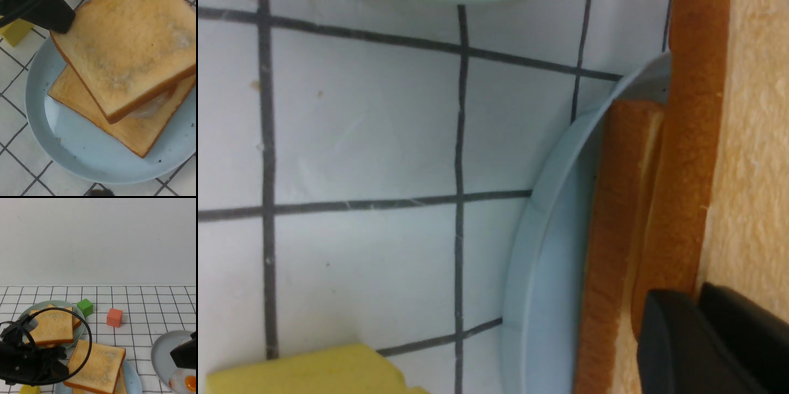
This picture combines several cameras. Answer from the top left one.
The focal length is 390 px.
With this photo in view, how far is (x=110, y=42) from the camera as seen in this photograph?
1.214 feet

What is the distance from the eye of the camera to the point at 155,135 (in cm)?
36.7

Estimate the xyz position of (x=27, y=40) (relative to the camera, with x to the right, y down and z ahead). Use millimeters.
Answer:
(-81, -66, 446)

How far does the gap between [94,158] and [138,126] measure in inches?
2.16

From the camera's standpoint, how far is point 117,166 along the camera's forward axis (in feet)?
1.25

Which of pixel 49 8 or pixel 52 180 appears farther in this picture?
pixel 52 180

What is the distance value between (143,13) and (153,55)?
0.04 meters

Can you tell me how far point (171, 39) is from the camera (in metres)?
0.36

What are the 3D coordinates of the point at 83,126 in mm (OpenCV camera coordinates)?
(-15, 30, 400)

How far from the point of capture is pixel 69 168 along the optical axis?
1.226 ft

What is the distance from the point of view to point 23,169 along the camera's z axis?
1.298ft

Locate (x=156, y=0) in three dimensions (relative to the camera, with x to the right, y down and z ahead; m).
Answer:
(0.052, -0.088, 0.374)

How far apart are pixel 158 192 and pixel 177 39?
139 mm

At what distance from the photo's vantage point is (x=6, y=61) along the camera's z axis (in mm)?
441

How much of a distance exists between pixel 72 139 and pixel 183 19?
153 millimetres

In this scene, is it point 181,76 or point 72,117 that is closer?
point 181,76

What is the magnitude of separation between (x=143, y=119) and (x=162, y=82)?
0.04m

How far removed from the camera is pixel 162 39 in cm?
36.1

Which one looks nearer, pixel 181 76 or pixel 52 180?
pixel 181 76

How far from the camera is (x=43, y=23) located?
35.9cm

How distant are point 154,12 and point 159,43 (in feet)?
0.10
